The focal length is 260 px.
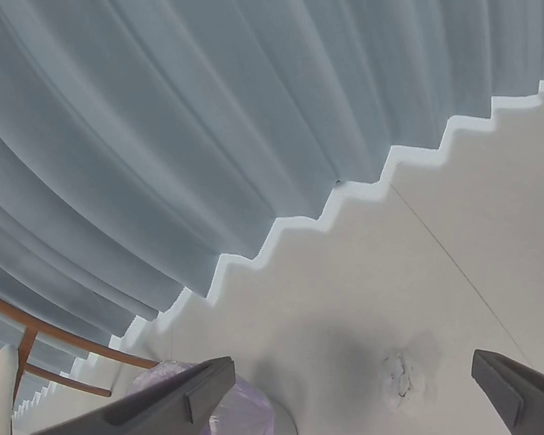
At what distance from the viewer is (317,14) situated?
0.411 metres

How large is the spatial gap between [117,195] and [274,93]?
431mm

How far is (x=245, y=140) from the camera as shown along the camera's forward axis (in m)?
0.563

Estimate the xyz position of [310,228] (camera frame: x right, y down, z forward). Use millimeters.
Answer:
(107, 31, 732)

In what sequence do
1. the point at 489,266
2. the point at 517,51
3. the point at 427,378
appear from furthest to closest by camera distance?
the point at 517,51
the point at 489,266
the point at 427,378

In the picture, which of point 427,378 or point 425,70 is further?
point 425,70

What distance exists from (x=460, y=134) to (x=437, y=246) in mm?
395

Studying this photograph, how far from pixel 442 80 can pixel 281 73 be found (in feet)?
1.362

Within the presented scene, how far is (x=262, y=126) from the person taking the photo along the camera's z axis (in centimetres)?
53.7

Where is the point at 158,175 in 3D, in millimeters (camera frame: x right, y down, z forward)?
(-244, -89, 568)

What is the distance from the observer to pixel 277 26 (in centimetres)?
44.2

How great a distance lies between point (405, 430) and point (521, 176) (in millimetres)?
612

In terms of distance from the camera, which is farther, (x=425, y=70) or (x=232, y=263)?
(x=232, y=263)

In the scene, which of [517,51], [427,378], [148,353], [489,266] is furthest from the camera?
[148,353]

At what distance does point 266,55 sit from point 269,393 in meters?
0.709

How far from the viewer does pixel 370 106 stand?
1.897ft

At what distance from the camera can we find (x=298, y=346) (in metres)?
0.537

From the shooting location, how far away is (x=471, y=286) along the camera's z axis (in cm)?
38.5

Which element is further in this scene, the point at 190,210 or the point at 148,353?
the point at 148,353

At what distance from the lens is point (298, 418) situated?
1.434 feet

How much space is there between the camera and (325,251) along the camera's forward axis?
2.135 feet

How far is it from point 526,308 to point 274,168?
0.587m

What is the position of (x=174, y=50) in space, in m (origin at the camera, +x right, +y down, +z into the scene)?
(-0.195, -0.298, 0.447)
